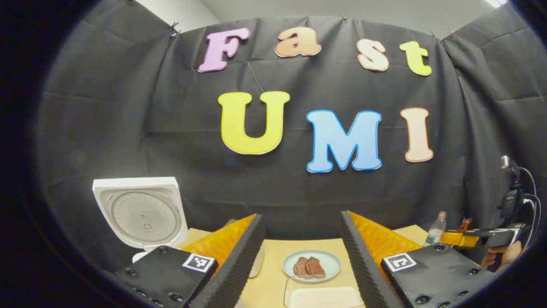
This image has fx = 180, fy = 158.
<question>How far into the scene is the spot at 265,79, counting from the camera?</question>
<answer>The spot at 265,79 appears at a camera distance of 33.5 inches.</answer>
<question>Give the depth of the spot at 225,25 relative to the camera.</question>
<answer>The distance from the camera to the spot at 225,25 comes out to 35.0 inches.</answer>
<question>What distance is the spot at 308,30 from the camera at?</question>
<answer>The spot at 308,30 appears at a camera distance of 31.3 inches.</answer>
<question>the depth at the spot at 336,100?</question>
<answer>The camera is separated from the spot at 336,100 by 31.0 inches.</answer>
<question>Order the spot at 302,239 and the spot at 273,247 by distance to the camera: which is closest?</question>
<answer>Of the spot at 302,239 and the spot at 273,247, the lower depth value goes to the spot at 273,247.</answer>
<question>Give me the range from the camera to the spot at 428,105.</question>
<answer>The camera sees the spot at 428,105 at a depth of 26.4 inches.</answer>
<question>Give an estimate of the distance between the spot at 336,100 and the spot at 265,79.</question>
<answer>The spot at 336,100 and the spot at 265,79 are 15.3 inches apart.</answer>
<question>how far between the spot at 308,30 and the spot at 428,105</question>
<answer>From the spot at 308,30 to the spot at 428,105 it is 33.6 inches.</answer>
